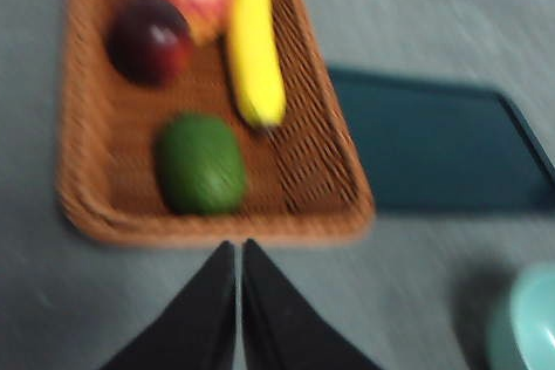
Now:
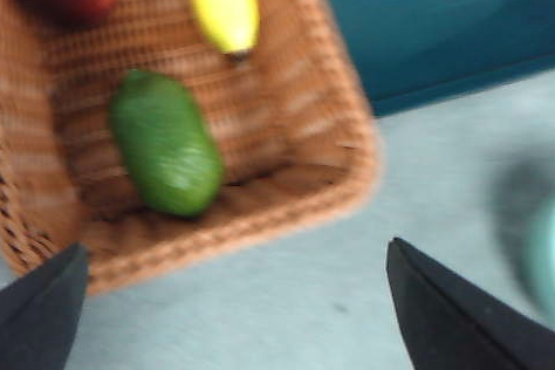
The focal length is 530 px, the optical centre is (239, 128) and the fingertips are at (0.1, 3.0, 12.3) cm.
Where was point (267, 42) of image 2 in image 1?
[286, 128]
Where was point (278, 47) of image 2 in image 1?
[294, 131]
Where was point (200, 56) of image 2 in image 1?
[234, 126]
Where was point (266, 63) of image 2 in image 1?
[282, 142]
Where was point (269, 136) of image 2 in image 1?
[278, 194]
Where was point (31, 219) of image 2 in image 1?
[92, 176]
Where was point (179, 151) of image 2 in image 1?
[221, 159]
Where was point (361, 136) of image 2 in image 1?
[358, 188]
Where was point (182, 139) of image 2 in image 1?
[224, 153]
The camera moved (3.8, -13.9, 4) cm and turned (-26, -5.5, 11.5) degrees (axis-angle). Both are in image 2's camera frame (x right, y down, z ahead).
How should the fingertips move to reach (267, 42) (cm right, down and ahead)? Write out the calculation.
Match in image 1: (286, 128)
Lens distortion: small
Corrected for the turn = (286, 128) rotated by (26, 5.5, -11.5) degrees = (319, -148)
Disparity in y = -148 - 42 = -190 px
Pixels from centre = -148 - 128 = -276 px
Depth = (focal length · move down - pixels from centre · move ahead) / disparity = (530 · (-13.9) - (-276) · 4) / (-190) = (-7367 - (-1104)) / (-190) = -6263 / (-190) = 33.0 cm
Right of the camera = (x - centre x) · depth / focal length = (267 - 239) · 33.0 / 530 = 1.7 cm
Down from the camera = (y - centre y) · depth / focal length = (42 - 128) · 33.0 / 530 = -5.4 cm
Offset = (right, down, depth) - fingertips = (1.7, -5.4, 33.0) - (0.1, 3.0, 12.3) = (1.6, -8.4, 20.7) cm
If I closed now, would that point be between the fingertips? no
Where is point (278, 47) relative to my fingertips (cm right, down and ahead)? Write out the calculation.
Match in image 1: (294, 131)
Lens distortion: small
Corrected for the turn = (294, 131) rotated by (26, 5.5, -11.5) degrees = (329, -146)
Disparity in y = -146 - 47 = -193 px
Pixels from centre = -146 - 128 = -274 px
Depth = (focal length · move down - pixels from centre · move ahead) / disparity = (530 · (-13.9) - (-274) · 4) / (-193) = (-7367 - (-1096)) / (-193) = -6271 / (-193) = 32.5 cm
Right of the camera = (x - centre x) · depth / focal length = (278 - 239) · 32.5 / 530 = 2.4 cm
Down from the camera = (y - centre y) · depth / focal length = (47 - 128) · 32.5 / 530 = -5.0 cm
Offset = (right, down, depth) - fingertips = (2.4, -5.0, 32.5) - (0.1, 3.0, 12.3) = (2.3, -8.0, 20.2) cm
If I closed now, would that point be between the fingertips? no
